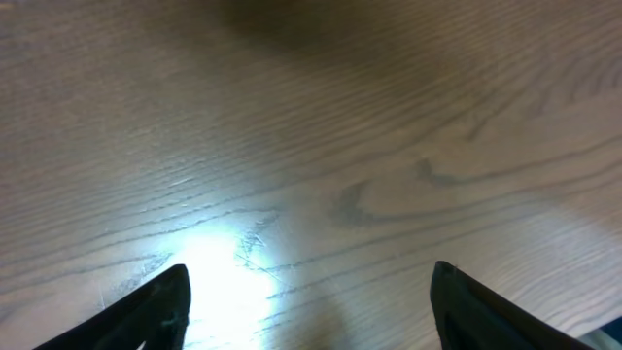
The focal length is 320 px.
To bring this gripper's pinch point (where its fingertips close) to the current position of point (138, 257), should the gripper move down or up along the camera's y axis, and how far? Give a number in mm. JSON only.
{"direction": "down", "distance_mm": 27}

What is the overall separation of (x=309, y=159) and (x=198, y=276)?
0.411 feet

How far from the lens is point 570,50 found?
11.09 inches

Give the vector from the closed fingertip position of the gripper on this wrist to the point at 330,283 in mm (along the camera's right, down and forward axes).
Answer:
(20, 60, 177)

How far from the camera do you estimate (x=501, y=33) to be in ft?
0.863

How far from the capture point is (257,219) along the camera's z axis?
0.809 feet

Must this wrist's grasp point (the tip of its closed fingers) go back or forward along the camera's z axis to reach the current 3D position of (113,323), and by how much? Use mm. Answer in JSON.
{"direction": "back", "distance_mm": 33}

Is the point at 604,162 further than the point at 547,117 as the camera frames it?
Yes

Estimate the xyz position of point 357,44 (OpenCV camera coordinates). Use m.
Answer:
(0.037, -0.098, 0.238)

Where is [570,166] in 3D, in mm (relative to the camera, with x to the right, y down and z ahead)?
(258, -7, 307)

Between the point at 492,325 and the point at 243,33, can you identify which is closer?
the point at 492,325

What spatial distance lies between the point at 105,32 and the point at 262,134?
4.70 inches

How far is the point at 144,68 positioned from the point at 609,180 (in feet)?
1.450

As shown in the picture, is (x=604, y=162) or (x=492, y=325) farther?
(x=604, y=162)

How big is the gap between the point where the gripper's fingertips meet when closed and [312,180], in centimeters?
15.9

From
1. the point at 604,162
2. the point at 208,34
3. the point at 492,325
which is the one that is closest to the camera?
the point at 492,325

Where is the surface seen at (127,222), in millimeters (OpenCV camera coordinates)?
(-130, 35, 226)

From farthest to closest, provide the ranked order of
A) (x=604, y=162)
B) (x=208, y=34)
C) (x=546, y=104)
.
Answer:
(x=604, y=162) > (x=546, y=104) > (x=208, y=34)

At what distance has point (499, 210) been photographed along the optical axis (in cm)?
29.8

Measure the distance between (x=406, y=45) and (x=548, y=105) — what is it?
0.506 ft

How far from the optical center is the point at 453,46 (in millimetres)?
256

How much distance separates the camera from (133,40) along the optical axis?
204mm

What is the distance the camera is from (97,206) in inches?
8.62

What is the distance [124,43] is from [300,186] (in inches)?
6.10

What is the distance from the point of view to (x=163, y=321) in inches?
3.14

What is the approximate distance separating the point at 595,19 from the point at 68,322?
1.644ft

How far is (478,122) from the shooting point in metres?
0.274
